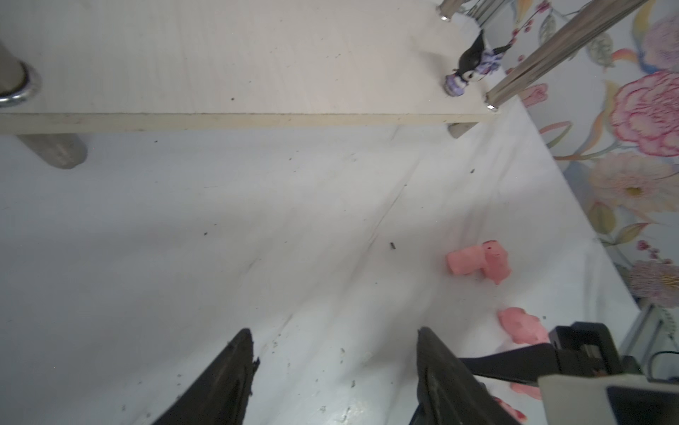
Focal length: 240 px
The side offset from the fingertips to the glossy plastic figurine at pixel (486, 255) works out to 0.19 m right.
In its own frame, the gripper should go toward the black-eared purple figurine at pixel (479, 59) by 0.16 m right and 0.10 m up.
Along the tool axis, the glossy plastic figurine at pixel (486, 255) sits beyond the tool tip by 0.18 m.
